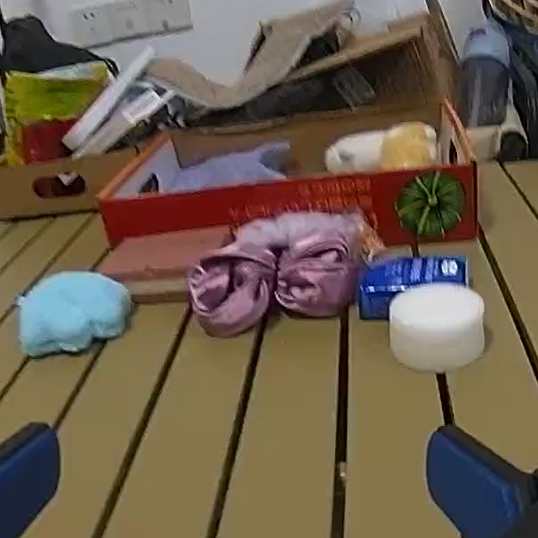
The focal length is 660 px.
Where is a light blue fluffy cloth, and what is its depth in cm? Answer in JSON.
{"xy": [75, 313], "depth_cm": 48.1}
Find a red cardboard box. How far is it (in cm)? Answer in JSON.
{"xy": [286, 199], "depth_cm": 54.5}
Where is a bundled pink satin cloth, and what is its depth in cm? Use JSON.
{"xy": [275, 273], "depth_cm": 48.3}
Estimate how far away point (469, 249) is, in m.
0.53
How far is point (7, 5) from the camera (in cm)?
130.3
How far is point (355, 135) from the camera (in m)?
0.73
